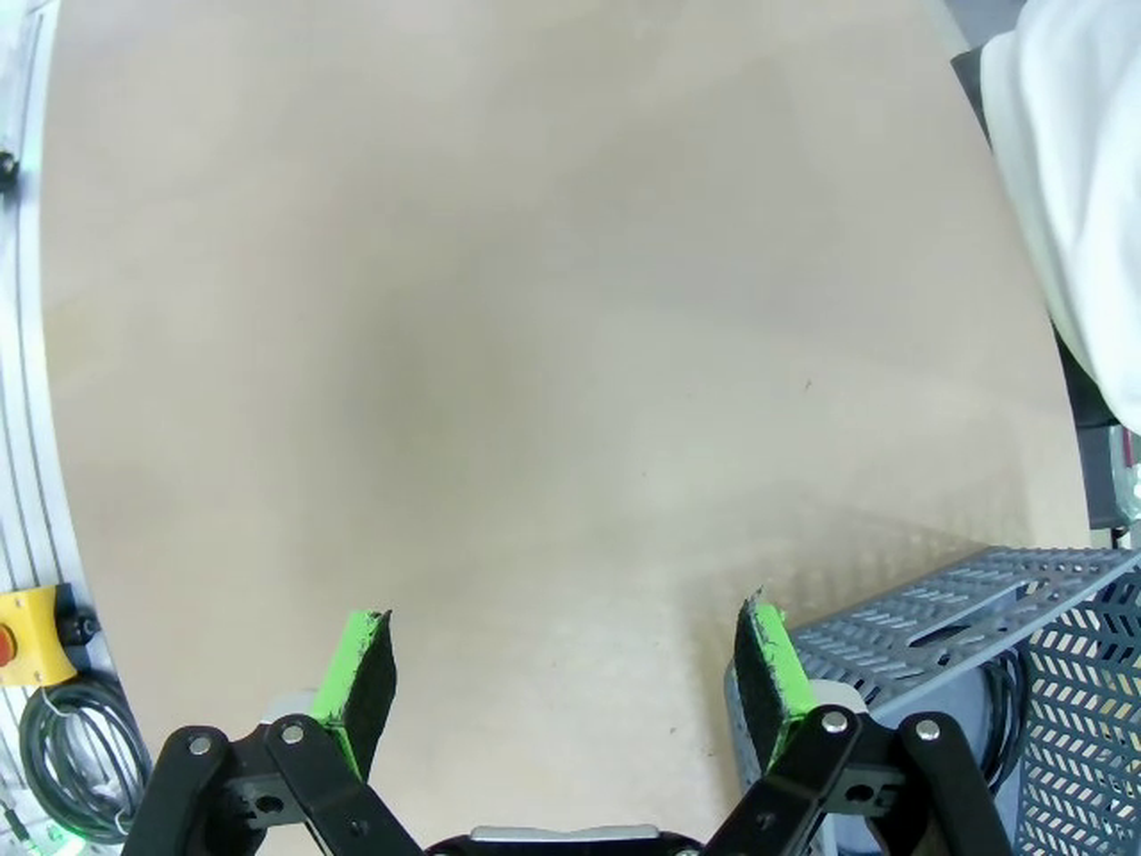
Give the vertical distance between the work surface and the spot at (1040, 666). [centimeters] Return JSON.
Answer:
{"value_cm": 2.3}
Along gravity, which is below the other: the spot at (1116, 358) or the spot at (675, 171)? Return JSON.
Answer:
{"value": "spot at (675, 171)"}
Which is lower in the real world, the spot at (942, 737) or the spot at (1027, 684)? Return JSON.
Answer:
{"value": "spot at (1027, 684)"}
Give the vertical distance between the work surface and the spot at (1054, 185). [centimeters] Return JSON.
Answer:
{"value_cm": 3.7}
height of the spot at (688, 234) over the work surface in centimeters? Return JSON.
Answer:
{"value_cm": 0.0}
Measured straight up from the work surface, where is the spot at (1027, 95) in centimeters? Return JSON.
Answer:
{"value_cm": 4.2}
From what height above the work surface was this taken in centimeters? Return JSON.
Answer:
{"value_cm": 29.8}
